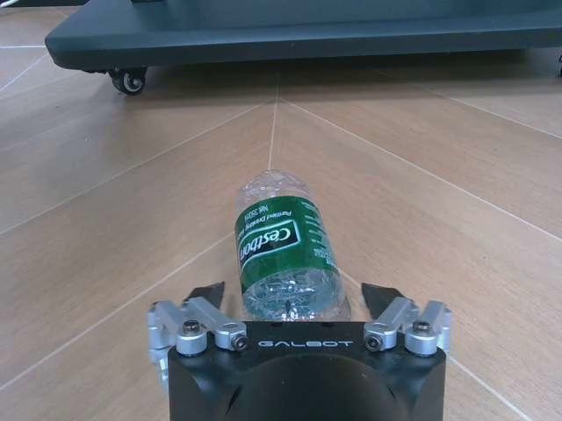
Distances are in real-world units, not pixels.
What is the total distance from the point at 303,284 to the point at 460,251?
147mm

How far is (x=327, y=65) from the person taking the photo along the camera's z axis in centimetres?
50.9

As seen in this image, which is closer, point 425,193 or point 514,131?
point 425,193

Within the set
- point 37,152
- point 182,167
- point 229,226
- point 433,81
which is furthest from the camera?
point 433,81

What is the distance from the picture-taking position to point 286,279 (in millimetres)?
179

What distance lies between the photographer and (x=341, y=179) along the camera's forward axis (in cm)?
32.4

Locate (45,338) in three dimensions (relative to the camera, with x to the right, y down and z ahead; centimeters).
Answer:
(-15.2, 8.2, 22.3)

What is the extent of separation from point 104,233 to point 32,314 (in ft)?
0.26

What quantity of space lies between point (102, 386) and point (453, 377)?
0.666ft

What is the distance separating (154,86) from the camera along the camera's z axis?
48.9 centimetres

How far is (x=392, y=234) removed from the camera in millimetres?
273

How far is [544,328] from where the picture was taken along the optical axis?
8.28 inches

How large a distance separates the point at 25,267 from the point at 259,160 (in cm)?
22.1

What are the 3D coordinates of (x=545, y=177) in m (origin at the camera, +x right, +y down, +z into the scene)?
(0.244, -0.032, 0.311)

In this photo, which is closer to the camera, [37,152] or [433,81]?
[37,152]

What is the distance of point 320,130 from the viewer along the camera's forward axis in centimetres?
38.6

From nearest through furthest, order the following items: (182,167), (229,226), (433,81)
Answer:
(229,226) → (182,167) → (433,81)

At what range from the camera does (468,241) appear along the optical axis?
26.3 centimetres

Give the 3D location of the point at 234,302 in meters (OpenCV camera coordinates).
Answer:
(-0.029, 0.061, 0.235)

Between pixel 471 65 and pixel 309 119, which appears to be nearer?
pixel 309 119

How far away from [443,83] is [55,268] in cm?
48.4

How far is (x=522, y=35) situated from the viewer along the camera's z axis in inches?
13.77

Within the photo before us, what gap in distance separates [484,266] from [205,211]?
22.3cm
